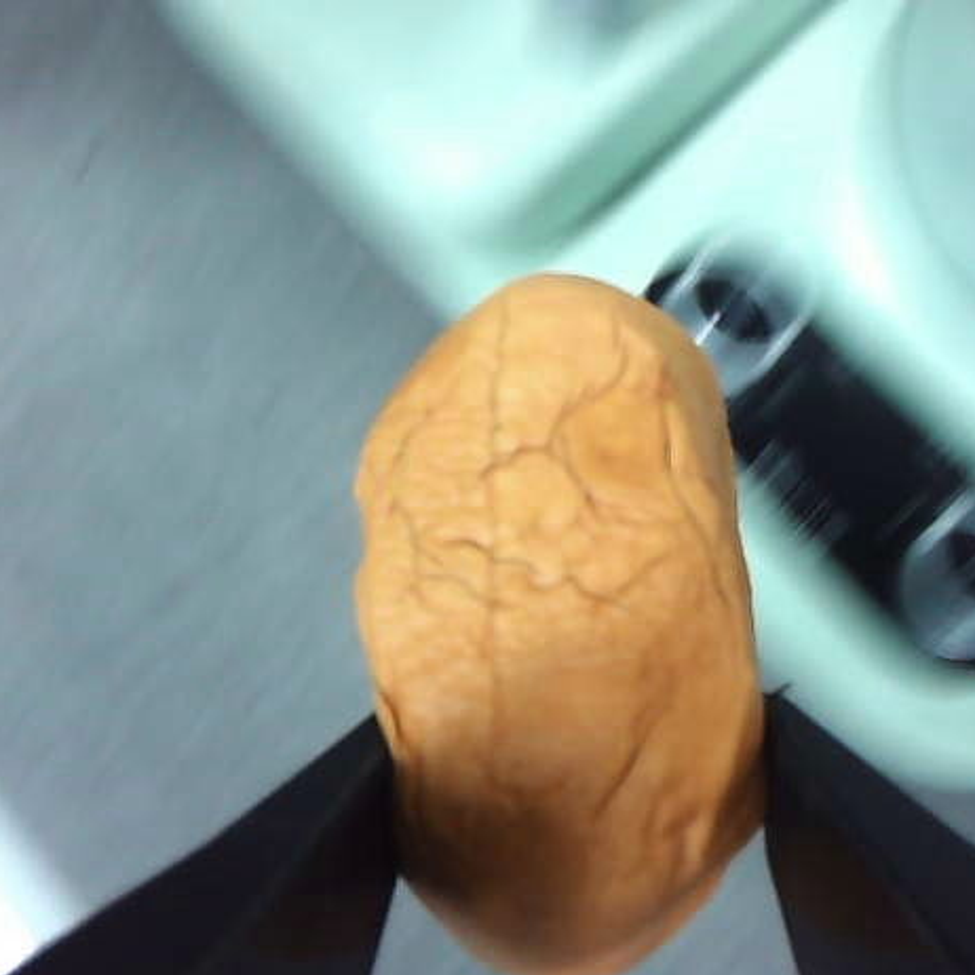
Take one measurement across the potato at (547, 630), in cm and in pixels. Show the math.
True span: about 4.2 cm
Edges: (365, 654), (750, 605)
Span in pixels = sqrt((750 - 365)^2 + (654 - 605)^2) = 388 px
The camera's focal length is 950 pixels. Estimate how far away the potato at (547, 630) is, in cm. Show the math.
Distance from the camera = focal length * true span / span in pixels = 950 * 4.2 / 388 = 10.3 cm
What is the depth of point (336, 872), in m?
0.092
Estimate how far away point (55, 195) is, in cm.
33.0
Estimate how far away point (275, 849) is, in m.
0.085
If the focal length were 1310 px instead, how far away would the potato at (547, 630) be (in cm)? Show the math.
Distance from the camera = focal length * true span / span in pixels = 1310 * 4.2 / 388 = 14.2 cm
